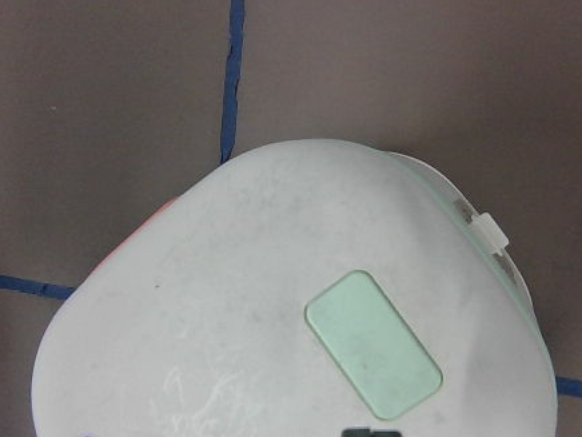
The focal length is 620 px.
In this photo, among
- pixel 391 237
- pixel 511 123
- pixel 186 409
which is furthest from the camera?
pixel 511 123

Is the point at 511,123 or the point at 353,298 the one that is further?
the point at 511,123

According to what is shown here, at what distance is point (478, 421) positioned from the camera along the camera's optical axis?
183 mm

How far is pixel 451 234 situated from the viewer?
19.3 centimetres

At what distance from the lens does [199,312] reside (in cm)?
20.7

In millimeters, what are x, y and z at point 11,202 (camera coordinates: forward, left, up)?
(466, 204, 11)

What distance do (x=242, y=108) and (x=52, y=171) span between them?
153 mm

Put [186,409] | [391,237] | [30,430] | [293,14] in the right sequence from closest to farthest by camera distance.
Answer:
1. [391,237]
2. [186,409]
3. [293,14]
4. [30,430]

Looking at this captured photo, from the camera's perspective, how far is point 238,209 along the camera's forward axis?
0.20 m

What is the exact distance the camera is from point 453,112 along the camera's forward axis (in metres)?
0.35

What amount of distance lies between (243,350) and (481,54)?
0.23 m

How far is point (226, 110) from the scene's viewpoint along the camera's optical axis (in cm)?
39.9

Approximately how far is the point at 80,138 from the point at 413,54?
0.23 m

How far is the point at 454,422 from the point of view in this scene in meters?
0.18

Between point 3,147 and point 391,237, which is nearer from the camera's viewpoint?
point 391,237

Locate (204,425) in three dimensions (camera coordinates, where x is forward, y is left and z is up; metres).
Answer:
(0.210, 0.029, -0.070)

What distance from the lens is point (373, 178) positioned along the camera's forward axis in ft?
0.64

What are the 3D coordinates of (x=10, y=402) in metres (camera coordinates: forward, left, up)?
(0.487, 0.217, -0.143)

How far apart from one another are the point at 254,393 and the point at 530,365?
0.09m

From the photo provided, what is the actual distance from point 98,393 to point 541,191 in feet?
0.82

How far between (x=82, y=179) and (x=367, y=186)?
0.991 feet

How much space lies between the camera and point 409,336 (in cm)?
18.5

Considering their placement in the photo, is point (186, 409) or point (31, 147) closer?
point (186, 409)
